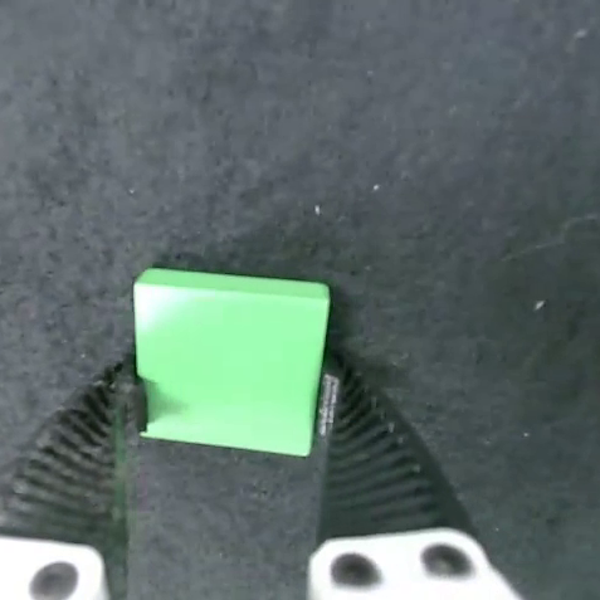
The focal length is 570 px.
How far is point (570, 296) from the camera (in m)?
0.113
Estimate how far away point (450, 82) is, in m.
0.097
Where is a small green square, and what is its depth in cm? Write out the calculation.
Pixel: (228, 346)
Endpoints: (135, 350), (319, 370)
Size in pixels = sqrt((319 - 135)^2 + (370 - 350)^2) = 185 px
Real size: about 3.5 cm
Distance from the camera = focal length * real size / size in pixels = 570 * 3.5 / 185 = 10.8 cm
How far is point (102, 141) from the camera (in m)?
0.103
